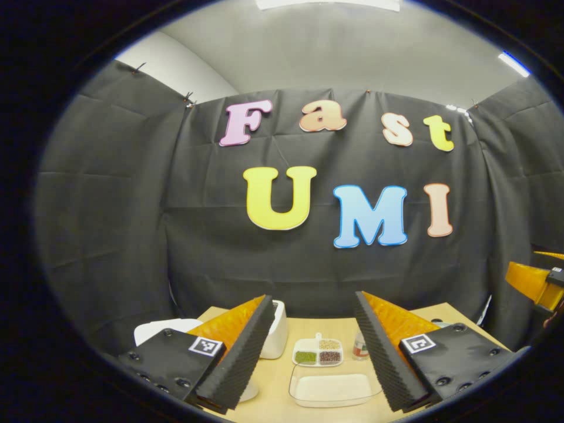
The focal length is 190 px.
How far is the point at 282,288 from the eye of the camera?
2.892ft

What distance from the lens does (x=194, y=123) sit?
104.5 centimetres

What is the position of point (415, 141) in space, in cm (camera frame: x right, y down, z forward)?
(74.3, -47.0, 80.0)

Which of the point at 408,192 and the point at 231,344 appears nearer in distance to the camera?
the point at 231,344

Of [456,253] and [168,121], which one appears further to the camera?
[168,121]

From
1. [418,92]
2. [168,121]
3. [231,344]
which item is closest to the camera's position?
[231,344]

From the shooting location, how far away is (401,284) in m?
0.758

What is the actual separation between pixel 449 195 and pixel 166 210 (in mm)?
1670

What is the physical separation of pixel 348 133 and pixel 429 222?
2.274 ft

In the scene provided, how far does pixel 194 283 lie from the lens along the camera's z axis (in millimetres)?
965

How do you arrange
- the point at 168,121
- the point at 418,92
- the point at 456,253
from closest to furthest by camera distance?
the point at 456,253
the point at 168,121
the point at 418,92

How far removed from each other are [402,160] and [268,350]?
1.146m

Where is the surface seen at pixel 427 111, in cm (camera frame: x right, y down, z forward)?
(91.4, -77.2, 78.0)

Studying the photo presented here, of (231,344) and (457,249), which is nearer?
(231,344)

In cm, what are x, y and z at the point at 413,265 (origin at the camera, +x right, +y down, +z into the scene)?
(66.8, 32.2, 75.3)

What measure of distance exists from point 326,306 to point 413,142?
1.140 m

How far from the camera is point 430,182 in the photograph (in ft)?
2.528

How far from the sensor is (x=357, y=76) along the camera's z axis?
5.531ft

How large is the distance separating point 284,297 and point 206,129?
1204 mm

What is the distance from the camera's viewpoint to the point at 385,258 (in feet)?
2.595

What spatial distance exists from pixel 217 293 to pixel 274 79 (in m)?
2.855

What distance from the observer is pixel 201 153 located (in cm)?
100.6

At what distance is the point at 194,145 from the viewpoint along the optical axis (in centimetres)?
101.8
